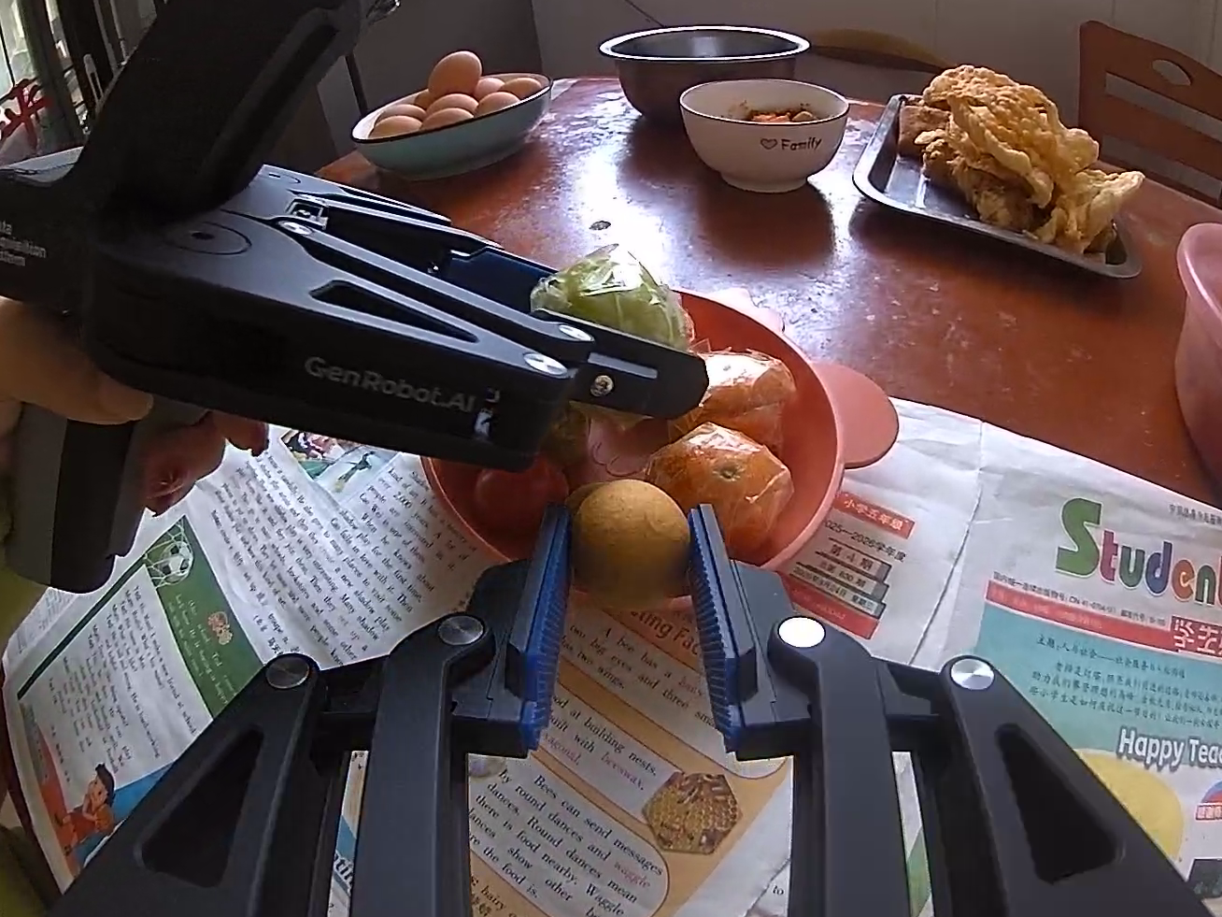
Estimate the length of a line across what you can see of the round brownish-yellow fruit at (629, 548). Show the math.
Actual size ≈ 2.7 cm
Endpoints: (625, 480), (634, 609)
Size in the image = √((634 - 625)² + (609 - 480)²) = 129 px
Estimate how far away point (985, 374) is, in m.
0.224
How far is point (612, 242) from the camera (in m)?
0.332
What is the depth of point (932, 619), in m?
0.149
